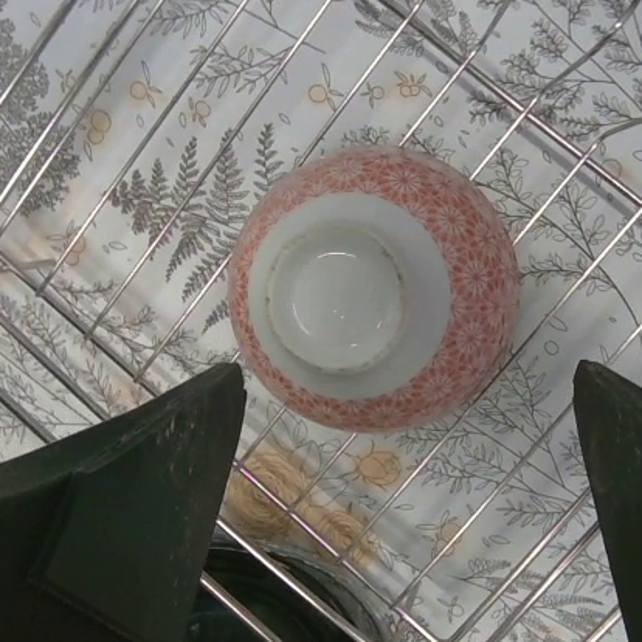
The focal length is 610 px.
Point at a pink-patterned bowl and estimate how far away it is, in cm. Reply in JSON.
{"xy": [376, 272], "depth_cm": 18.8}
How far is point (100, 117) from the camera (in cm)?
29.1
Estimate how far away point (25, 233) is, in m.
0.30
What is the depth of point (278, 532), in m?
0.29
